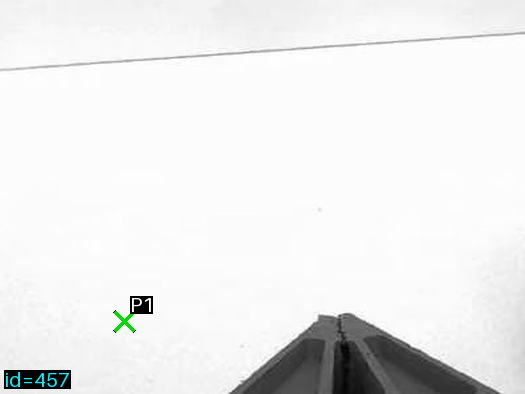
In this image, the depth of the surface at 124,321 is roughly 17.7 in.
